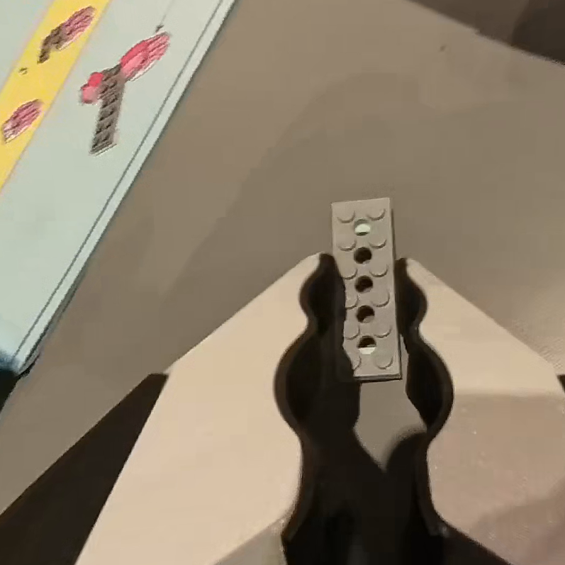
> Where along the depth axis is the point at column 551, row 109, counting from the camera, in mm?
149 mm
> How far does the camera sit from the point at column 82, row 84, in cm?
22.9 cm
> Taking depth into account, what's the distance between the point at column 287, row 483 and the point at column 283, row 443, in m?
0.007 m
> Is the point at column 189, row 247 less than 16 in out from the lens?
yes
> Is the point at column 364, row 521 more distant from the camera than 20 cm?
no
